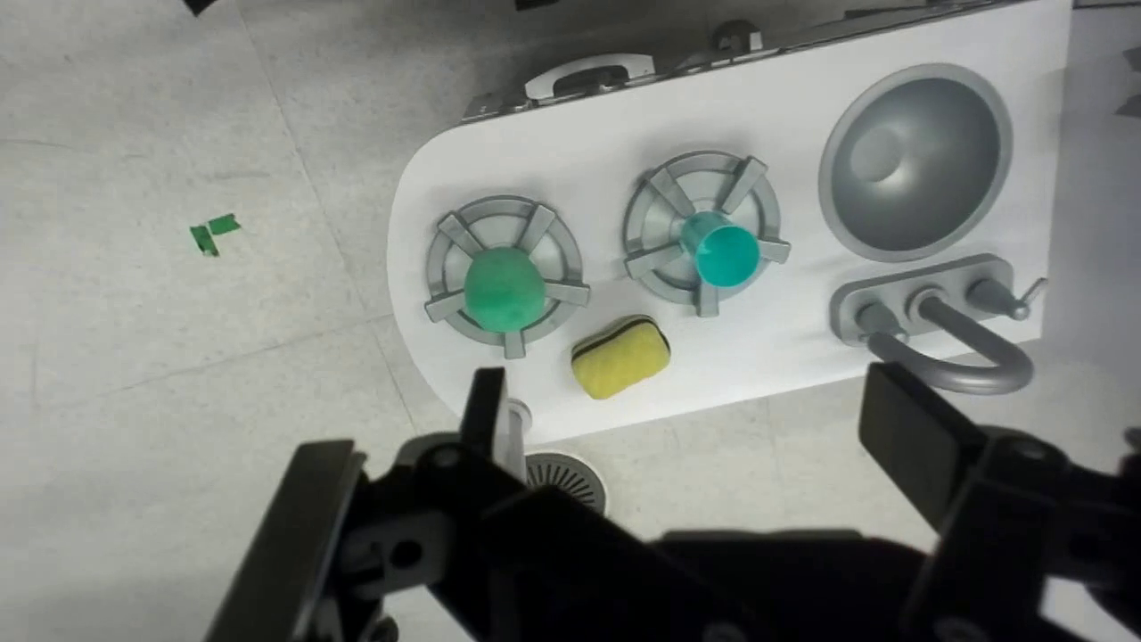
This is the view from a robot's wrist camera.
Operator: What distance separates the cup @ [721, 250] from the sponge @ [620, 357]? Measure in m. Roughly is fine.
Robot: roughly 0.14 m
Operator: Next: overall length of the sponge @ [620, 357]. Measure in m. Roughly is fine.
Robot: roughly 0.08 m
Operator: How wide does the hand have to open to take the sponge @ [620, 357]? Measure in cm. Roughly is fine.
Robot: roughly 5 cm
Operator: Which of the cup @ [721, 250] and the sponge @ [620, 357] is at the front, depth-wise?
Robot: the cup
